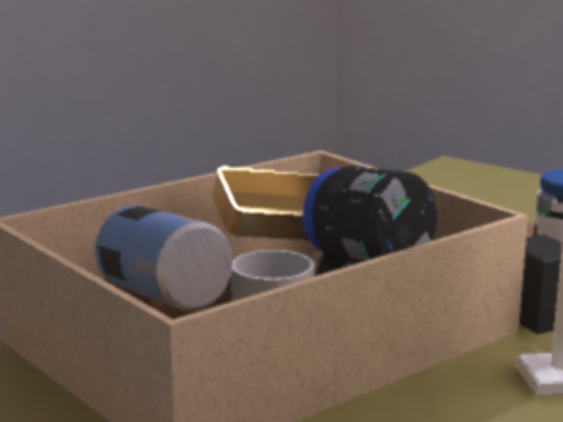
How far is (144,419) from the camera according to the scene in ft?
2.732

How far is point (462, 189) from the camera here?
1.498 meters

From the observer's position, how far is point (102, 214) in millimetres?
1061

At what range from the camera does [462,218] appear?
106.8cm

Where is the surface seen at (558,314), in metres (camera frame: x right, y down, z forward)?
(0.240, 0.089, 0.922)

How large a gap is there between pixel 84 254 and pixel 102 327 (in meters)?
0.214

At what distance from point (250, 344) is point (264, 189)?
0.995 ft

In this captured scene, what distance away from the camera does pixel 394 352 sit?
0.935 metres

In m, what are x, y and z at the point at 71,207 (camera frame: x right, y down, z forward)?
(-0.200, -0.003, 1.038)

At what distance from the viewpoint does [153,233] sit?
0.884m

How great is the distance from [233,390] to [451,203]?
0.356 m

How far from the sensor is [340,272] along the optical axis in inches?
34.26

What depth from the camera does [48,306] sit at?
3.048 ft

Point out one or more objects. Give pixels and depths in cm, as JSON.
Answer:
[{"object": "can", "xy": [165, 256], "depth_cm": 86.2}, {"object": "jar", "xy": [369, 212], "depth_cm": 93.1}, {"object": "tray", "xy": [262, 197], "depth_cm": 109.7}]
